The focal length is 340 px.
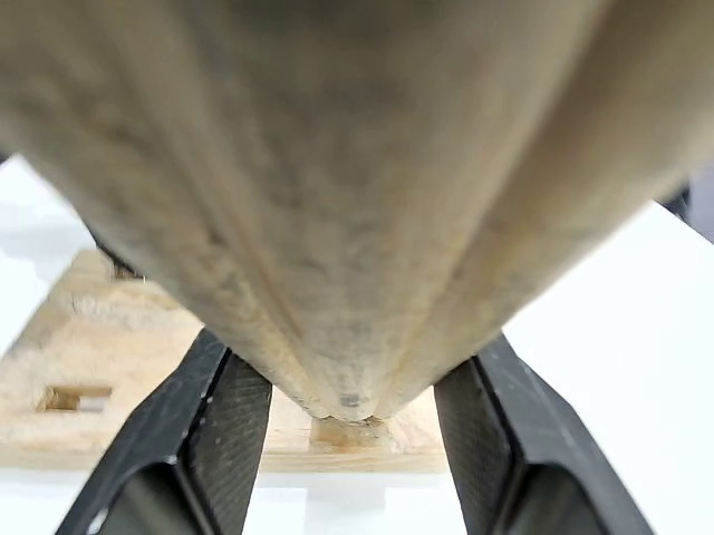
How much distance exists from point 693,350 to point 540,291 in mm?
249

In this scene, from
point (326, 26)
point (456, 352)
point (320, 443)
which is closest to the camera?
point (326, 26)

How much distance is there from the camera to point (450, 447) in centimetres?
7.6

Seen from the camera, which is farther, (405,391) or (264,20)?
(405,391)

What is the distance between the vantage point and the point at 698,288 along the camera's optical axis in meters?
0.245

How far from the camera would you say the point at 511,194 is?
40mm

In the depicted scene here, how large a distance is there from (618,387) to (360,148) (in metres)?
0.236

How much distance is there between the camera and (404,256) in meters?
0.045

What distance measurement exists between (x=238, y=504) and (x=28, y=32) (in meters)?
0.077

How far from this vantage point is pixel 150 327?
0.198 metres

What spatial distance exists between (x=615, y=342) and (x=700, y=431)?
0.060 m

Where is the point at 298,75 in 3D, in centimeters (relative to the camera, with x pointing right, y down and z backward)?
(-0.5, -1.9, -3.0)

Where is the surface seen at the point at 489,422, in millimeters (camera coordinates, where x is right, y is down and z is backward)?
(24, 23, -59)

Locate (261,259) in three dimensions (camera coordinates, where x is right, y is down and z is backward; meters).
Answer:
(-0.013, -0.004, -0.047)

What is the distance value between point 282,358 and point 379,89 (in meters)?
0.051

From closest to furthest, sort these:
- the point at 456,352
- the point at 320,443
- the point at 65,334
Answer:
1. the point at 456,352
2. the point at 320,443
3. the point at 65,334

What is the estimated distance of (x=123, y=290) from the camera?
22.0 centimetres

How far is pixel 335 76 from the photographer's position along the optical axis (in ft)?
0.099

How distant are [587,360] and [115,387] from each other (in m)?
0.268

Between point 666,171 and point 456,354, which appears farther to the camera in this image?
point 456,354

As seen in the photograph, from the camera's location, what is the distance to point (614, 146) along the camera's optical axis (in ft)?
0.113

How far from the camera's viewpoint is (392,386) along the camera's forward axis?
77mm

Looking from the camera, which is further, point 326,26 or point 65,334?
point 65,334
